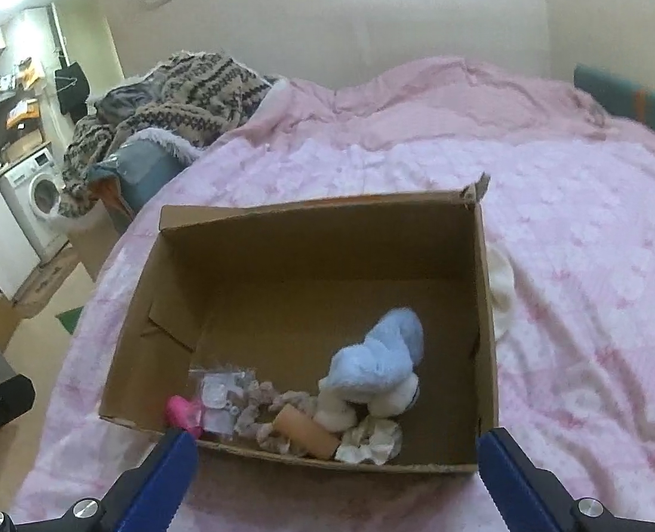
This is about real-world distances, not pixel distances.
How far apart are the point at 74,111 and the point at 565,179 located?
136.17 inches

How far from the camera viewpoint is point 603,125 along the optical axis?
0.85 m

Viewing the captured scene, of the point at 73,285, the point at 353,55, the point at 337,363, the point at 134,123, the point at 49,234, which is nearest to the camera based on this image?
the point at 337,363

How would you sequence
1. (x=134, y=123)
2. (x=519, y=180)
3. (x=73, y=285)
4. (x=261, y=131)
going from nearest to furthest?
1. (x=519, y=180)
2. (x=134, y=123)
3. (x=261, y=131)
4. (x=73, y=285)

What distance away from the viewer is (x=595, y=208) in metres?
0.50

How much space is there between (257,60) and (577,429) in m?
1.77

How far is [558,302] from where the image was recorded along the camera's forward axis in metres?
0.34

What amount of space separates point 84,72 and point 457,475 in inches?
145.66

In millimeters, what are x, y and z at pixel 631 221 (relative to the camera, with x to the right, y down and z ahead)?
(493, -101, 451)

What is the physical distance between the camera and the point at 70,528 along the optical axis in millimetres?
47

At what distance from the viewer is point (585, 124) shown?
0.92 meters

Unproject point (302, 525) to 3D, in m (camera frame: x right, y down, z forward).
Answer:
(-0.020, 0.183, 0.214)

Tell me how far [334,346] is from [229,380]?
100 mm

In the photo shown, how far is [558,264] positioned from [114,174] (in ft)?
2.27

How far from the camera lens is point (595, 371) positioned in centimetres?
26.4

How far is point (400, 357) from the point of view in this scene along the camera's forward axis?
0.23 metres

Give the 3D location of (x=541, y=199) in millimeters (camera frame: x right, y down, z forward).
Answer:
(355, -126, 539)

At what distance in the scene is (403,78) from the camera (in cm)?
134.3

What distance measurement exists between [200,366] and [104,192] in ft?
1.39

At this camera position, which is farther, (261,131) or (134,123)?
(261,131)

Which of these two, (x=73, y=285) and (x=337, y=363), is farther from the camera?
(x=73, y=285)

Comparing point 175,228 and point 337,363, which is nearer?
point 337,363

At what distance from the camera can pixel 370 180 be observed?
72.5 cm
